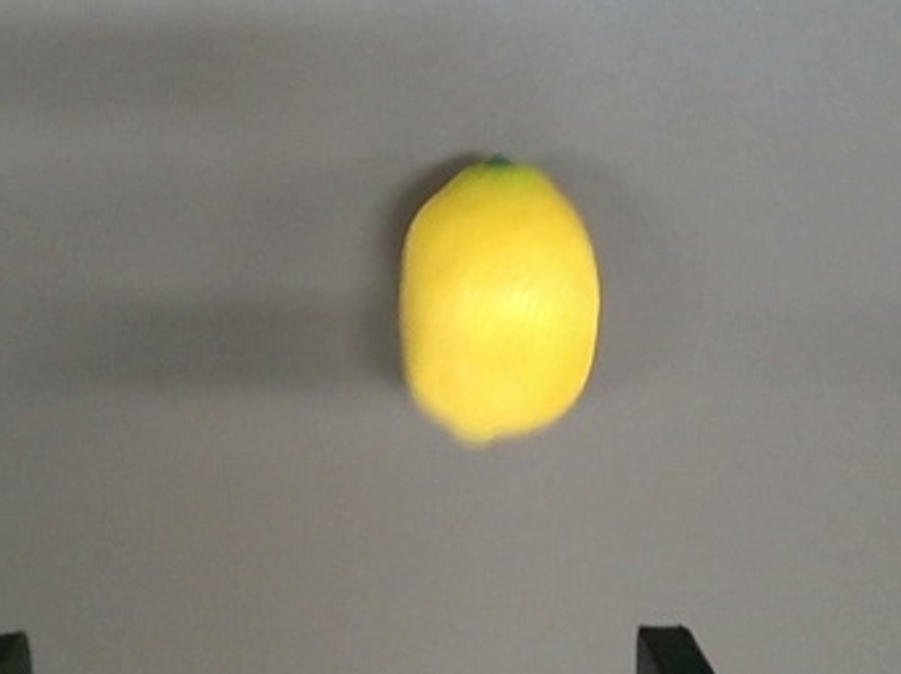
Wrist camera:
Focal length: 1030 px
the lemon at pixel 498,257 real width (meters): 0.058
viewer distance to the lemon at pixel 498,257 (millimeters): 288
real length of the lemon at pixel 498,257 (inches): 3.3
